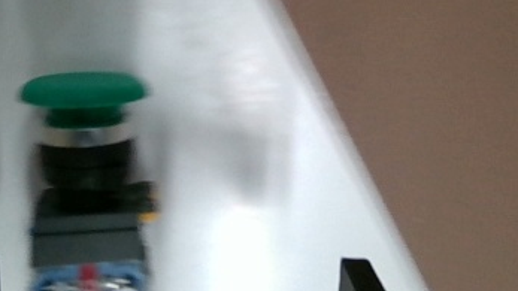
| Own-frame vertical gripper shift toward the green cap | up |
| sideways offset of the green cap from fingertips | left by 3.3 centimeters |
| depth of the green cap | 19.3 centimeters |
